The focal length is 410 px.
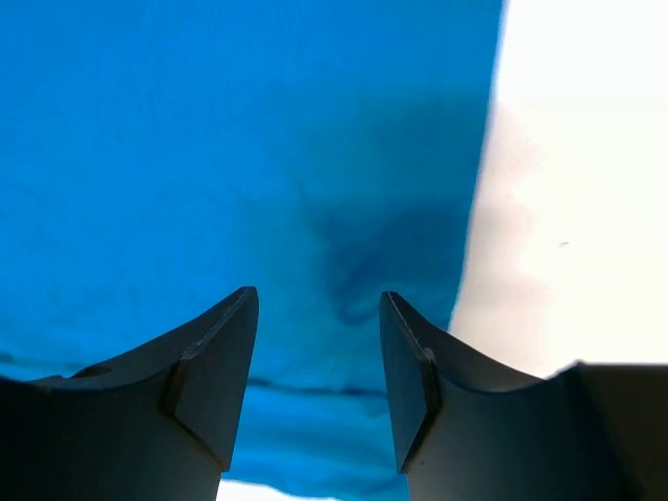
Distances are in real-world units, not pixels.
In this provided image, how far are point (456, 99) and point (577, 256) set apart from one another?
9.9cm

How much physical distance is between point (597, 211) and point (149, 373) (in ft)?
0.653

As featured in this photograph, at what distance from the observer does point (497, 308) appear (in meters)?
0.217

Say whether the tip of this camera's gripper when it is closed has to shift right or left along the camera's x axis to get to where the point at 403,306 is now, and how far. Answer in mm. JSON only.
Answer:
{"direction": "right", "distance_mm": 28}

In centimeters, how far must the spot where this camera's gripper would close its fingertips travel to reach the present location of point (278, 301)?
8.3

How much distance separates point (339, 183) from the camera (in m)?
0.196

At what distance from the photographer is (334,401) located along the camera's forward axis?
0.821 ft

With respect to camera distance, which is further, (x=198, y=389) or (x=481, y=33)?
(x=481, y=33)

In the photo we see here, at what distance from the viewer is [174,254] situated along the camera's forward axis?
0.733ft

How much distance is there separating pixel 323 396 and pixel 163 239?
0.431 ft

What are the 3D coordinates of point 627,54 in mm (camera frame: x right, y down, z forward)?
(117, -81, 162)

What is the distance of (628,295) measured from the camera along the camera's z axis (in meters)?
0.205

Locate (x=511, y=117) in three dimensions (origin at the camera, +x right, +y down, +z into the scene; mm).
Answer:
(77, -61, 177)

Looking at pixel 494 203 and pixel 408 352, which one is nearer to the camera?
pixel 408 352

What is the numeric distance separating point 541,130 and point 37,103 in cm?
23.7

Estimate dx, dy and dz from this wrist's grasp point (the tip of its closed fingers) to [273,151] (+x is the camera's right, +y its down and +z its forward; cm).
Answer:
(-2.2, -6.6, 4.4)

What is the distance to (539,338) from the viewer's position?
0.728 feet

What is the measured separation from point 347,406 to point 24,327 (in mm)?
213

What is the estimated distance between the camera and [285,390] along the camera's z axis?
25.5 cm

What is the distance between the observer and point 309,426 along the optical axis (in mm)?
260

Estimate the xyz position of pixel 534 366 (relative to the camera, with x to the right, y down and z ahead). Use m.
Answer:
(0.114, 0.062, 0.230)

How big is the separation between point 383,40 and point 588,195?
116 millimetres

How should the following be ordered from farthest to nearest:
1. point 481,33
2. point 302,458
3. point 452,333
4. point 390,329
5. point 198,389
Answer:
point 302,458
point 452,333
point 481,33
point 390,329
point 198,389

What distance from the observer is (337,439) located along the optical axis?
259 mm

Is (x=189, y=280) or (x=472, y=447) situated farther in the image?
(x=189, y=280)

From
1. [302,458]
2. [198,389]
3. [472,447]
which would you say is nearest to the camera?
[472,447]

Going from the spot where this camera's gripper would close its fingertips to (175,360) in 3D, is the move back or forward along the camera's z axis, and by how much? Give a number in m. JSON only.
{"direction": "back", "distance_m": 0.066}
